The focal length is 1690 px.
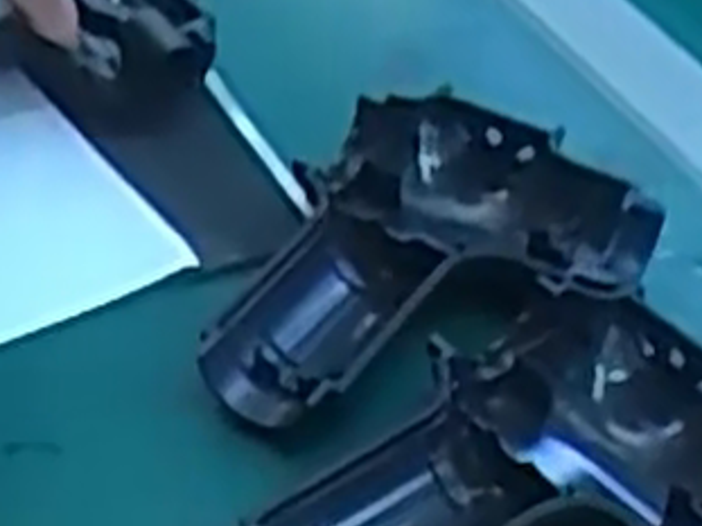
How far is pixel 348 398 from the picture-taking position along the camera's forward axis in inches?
17.32

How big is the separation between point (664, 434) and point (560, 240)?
7.7 cm

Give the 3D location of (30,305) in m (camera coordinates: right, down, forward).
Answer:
(-0.090, 0.012, 0.480)

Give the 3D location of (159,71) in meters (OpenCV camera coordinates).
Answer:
(-0.061, -0.061, 0.542)

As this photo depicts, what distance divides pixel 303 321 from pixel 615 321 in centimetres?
8.6

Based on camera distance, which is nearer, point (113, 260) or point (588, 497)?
point (588, 497)

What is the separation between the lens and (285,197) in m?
0.517

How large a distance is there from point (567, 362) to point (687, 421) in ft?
0.118

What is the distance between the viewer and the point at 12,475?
1.441 feet

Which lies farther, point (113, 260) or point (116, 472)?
point (113, 260)

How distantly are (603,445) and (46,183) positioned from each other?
7.50 inches

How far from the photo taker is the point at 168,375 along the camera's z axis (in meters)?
0.464

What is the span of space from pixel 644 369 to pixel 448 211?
9.7 centimetres

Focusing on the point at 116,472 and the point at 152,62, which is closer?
the point at 116,472

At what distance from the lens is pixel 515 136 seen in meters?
0.526

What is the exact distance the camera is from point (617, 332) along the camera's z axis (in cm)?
45.7

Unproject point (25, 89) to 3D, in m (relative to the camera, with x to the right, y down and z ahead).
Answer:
(-0.106, -0.057, 0.555)

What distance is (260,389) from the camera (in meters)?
0.454

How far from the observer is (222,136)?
53.9 centimetres

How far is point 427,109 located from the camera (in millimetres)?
529

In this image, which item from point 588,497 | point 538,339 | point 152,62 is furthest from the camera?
point 152,62

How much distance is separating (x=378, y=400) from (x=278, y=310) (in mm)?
42

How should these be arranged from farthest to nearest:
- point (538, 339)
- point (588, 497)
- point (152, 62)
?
1. point (152, 62)
2. point (538, 339)
3. point (588, 497)
